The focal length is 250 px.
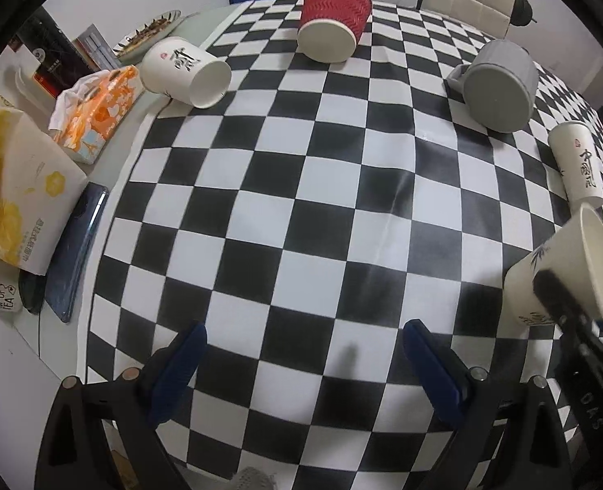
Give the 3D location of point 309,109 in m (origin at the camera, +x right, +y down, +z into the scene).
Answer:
(0.007, -0.123, 0.205)

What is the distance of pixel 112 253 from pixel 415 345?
0.249 m

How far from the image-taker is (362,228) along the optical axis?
0.172m

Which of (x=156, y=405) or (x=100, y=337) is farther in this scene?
(x=100, y=337)

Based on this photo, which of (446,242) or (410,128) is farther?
(410,128)

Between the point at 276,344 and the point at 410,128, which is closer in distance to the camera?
the point at 276,344

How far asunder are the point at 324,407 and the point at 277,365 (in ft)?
0.144

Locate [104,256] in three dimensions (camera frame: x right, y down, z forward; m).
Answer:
(-0.191, 0.010, 0.188)

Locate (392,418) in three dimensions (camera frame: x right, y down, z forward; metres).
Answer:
(0.064, 0.121, 0.135)

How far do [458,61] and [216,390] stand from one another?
45.2cm

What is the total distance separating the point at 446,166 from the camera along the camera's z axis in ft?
0.590

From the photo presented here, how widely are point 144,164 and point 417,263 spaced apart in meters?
0.261

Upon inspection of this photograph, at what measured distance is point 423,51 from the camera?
226 mm

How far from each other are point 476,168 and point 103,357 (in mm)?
384

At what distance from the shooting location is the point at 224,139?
204mm

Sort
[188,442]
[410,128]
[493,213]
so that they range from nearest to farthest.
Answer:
[188,442] < [493,213] < [410,128]

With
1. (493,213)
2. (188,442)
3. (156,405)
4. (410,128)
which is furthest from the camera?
(410,128)

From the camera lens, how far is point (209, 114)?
0.216 m

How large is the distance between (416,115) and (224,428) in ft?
1.018

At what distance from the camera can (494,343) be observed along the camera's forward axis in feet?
0.461

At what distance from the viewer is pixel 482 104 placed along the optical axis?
16.7 centimetres

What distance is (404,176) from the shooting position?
0.591ft

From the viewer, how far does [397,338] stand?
0.151 m
